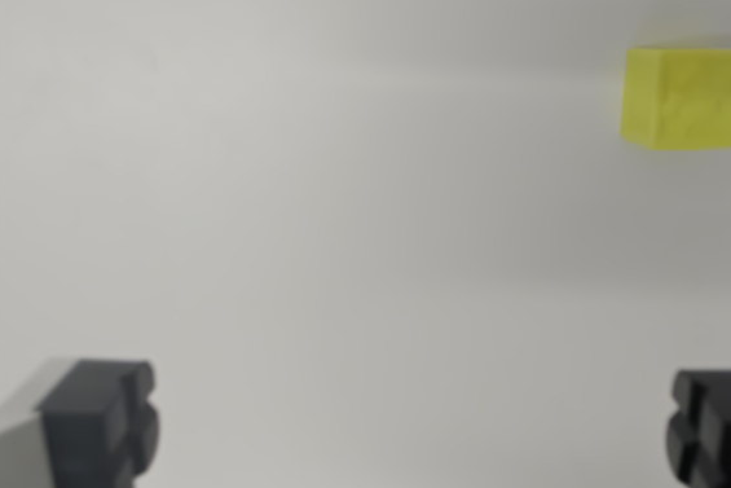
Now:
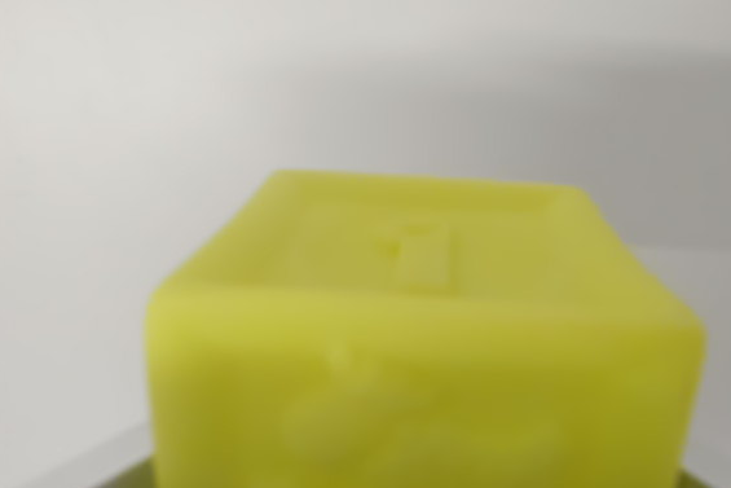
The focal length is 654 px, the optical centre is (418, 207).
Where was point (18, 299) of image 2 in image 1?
[444, 166]
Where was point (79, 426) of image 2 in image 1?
[468, 240]
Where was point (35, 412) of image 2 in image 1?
[445, 233]
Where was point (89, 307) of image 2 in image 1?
[482, 168]
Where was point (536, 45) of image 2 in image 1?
[727, 7]
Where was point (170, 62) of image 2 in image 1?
[539, 29]
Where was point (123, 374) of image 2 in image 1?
[496, 206]
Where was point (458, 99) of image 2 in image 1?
[687, 37]
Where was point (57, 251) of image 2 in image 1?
[468, 137]
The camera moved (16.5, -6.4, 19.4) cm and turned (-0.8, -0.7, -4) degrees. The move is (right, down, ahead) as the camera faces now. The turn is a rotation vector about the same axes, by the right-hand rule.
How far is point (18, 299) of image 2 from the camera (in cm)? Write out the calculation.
In image 1: (444, 166)
Lens distortion: small
With the camera's turn undone = (444, 166) rotated by (0.8, 0.7, 4) degrees = (455, 159)
Shift in x = 455 − 18 = 437 px
Pixels from centre = 455 − 418 = 37 px
Depth = (focal length × move right − pixels from centre × move ahead) / shift = (654 × 16.5 − 37 × 19.4) / 437 = (10791 − 717.8) / 437 = 10073.2 / 437 = 23.1 cm
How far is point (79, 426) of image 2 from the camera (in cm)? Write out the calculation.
In image 1: (468, 240)
Lens distortion: small
With the camera's turn undone = (468, 240) rotated by (0.8, 0.7, 4) degrees = (474, 235)
Shift in x = 474 − 79 = 395 px
Pixels from centre = 474 − 418 = 56 px
Depth = (focal length × move right − pixels from centre × move ahead) / shift = (654 × 16.5 − 56 × 19.4) / 395 = (10791 − 1086.4) / 395 = 9704.6 / 395 = 24.6 cm
